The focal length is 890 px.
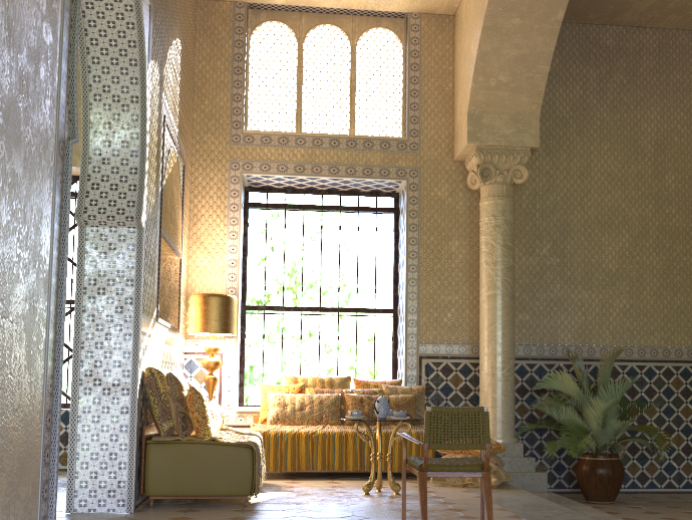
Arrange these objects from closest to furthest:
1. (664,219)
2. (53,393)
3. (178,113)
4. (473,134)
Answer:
1. (53,393)
2. (178,113)
3. (473,134)
4. (664,219)

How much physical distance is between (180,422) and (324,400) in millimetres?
4151

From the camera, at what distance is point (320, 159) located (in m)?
15.4

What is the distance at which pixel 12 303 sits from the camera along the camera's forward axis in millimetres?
5283

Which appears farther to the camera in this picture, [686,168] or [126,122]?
[686,168]

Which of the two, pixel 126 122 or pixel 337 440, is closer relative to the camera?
pixel 126 122

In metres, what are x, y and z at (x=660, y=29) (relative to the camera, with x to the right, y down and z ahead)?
(5.74, -4.19, 16.20)

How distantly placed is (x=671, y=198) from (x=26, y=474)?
1305 cm

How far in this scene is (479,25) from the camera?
13.8 m

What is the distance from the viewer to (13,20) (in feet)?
17.3

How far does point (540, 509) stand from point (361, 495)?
2388 mm

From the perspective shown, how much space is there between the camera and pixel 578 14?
15741 mm

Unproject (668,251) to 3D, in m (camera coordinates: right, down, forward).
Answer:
(5.74, -0.15, 15.60)

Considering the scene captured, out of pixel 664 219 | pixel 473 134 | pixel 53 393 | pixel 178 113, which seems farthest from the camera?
pixel 664 219

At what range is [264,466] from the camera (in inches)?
459

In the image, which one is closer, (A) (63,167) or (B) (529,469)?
(A) (63,167)

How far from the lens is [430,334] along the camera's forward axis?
49.4 feet

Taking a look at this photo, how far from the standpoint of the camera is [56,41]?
6.24 meters

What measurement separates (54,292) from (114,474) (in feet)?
13.0

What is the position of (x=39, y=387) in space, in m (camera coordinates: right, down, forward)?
(-2.01, 0.84, 5.88)

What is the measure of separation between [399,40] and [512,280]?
488cm

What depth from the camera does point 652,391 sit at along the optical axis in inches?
599

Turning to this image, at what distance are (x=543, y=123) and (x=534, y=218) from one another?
1.71 meters
